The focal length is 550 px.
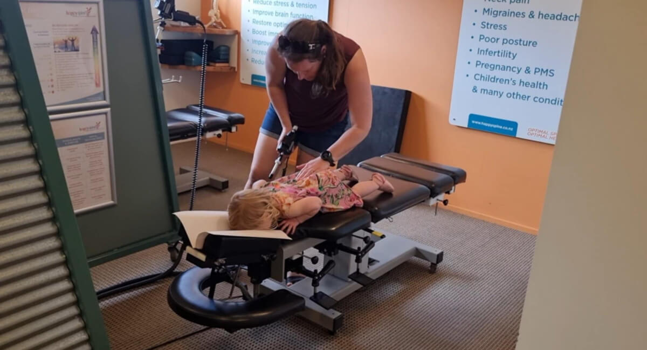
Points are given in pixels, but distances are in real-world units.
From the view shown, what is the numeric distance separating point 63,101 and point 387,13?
7.40 feet

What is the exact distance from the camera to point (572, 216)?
0.83 m

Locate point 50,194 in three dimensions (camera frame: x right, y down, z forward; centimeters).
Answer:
(-80, 6, 161)

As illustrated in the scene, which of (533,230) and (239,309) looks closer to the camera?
(239,309)

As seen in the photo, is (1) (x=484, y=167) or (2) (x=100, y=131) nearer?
(2) (x=100, y=131)

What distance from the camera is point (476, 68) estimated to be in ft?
11.1

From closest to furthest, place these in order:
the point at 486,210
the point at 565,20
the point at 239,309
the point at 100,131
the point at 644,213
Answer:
the point at 644,213 < the point at 239,309 < the point at 100,131 < the point at 565,20 < the point at 486,210

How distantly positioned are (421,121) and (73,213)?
2.52m

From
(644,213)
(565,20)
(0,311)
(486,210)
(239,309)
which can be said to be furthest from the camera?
(486,210)

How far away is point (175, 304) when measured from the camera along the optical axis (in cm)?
182

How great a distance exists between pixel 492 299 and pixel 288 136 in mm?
1222

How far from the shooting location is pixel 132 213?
2471 mm

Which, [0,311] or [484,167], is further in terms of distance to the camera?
[484,167]

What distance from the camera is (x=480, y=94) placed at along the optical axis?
3400 millimetres

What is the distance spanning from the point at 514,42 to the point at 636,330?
266cm

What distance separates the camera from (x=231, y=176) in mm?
4082

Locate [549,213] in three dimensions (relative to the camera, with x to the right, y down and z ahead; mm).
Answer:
(348, 59, 849)

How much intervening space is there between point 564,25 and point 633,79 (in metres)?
2.53

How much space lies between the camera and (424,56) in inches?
141

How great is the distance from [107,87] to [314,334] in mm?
1321

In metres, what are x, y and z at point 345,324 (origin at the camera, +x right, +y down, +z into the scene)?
(0.09, 0.62, 2.29)

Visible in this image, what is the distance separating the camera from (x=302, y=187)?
6.77ft

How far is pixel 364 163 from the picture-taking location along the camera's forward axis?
9.01 ft
